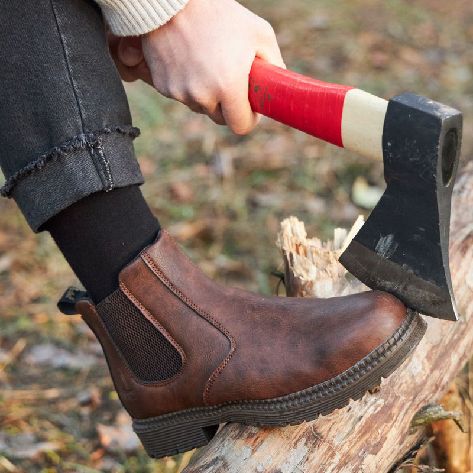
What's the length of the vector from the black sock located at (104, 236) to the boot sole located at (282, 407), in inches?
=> The black sock located at (104, 236) and the boot sole located at (282, 407) sit about 9.0 in from each other.
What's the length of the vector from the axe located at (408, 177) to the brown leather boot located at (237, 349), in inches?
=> The axe located at (408, 177) and the brown leather boot located at (237, 349) sit about 9.1 in from each other.
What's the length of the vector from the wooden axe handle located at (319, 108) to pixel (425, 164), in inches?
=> The wooden axe handle located at (319, 108) and pixel (425, 164) sit about 4.6 in from each other.
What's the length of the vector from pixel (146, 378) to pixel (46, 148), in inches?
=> Pixel (146, 378) and pixel (46, 148) sit about 9.9 in from each other.
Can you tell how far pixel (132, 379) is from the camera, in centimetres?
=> From the viewpoint of this photo, pixel (132, 379) is 87.9 cm away.
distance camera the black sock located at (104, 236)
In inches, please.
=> Seen from the camera, the black sock located at (104, 236) lies at a depth of 32.2 in.
